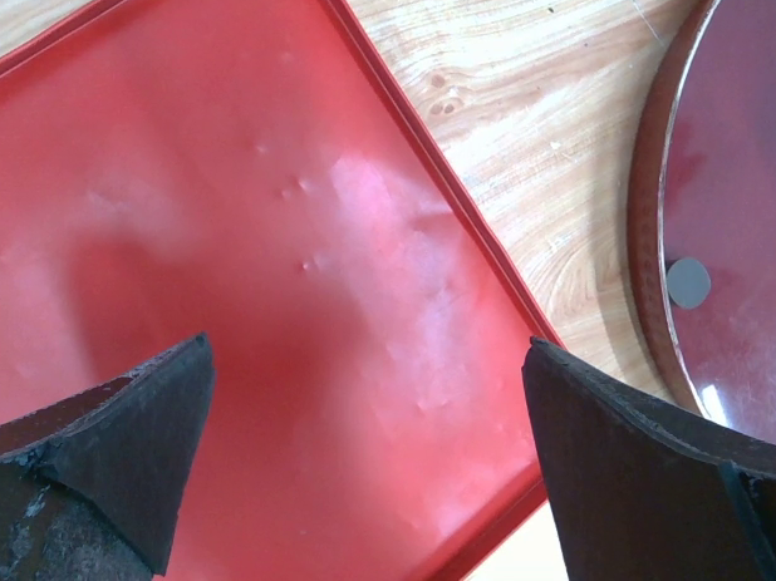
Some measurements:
Operator: Does the red tray seen at (176, 180) appear on the left or right relative to the tool tip?
Robot: left
Operator: Tell me how far into the scene the red tray seen at (176, 180) sits, measured from the camera. Answer in cm.
Robot: 19 centimetres
